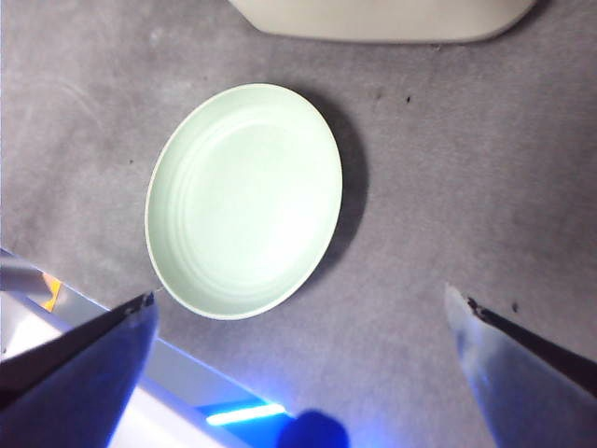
Q: Identify whether the plate near (245, 191) is left or right of the gripper in the image. Reply in plain English.
A: Left for the plate near (245, 191).
